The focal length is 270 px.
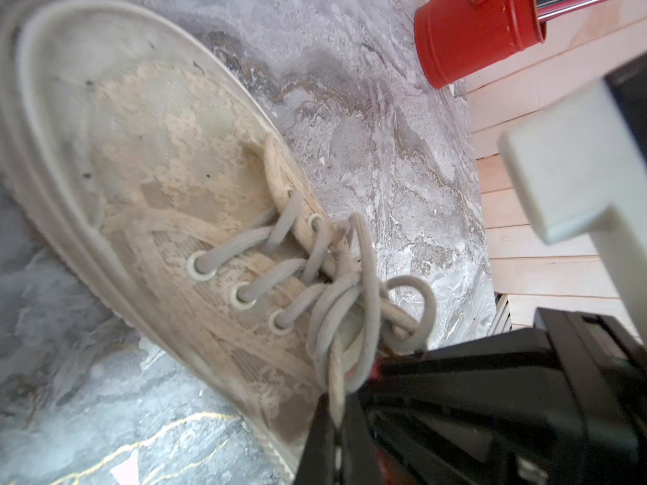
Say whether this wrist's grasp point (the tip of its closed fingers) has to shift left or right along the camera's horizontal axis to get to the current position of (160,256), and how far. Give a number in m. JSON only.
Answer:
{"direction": "left", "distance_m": 0.057}

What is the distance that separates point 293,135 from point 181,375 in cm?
14.9

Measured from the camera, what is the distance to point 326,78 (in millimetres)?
215

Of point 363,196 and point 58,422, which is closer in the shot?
point 58,422

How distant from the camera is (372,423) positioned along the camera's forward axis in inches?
4.16

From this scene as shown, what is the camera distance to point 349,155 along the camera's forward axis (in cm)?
22.9

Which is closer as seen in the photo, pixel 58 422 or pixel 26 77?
pixel 26 77

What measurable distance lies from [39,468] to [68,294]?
59 mm

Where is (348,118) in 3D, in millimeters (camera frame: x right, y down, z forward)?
(22, -98, 230)

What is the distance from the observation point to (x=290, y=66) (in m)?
0.191

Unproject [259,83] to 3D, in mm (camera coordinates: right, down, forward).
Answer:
(-40, -92, 174)

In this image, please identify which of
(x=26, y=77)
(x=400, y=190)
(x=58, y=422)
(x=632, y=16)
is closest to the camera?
(x=26, y=77)

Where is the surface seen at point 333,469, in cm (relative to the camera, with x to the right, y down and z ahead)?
(0.2, 5.0, 6.3)

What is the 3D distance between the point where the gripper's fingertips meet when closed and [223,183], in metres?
0.087

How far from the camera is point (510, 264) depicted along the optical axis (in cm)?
54.5

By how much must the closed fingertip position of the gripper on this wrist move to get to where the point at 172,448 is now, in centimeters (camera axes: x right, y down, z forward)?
(-7.6, 3.9, 3.7)

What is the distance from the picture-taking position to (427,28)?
305 millimetres

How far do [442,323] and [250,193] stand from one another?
31.6cm

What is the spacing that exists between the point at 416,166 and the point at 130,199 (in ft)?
0.924

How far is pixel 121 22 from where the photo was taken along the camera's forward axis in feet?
0.337

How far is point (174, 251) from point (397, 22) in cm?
33.0

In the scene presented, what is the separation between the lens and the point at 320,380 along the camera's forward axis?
0.287 feet

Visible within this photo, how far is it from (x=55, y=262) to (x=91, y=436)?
67mm

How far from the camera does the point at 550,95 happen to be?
0.432 metres

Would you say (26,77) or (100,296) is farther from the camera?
(100,296)

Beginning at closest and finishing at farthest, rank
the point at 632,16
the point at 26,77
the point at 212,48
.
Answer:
the point at 26,77, the point at 212,48, the point at 632,16

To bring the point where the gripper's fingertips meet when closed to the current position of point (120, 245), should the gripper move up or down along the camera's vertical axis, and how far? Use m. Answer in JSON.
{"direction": "up", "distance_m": 0.051}
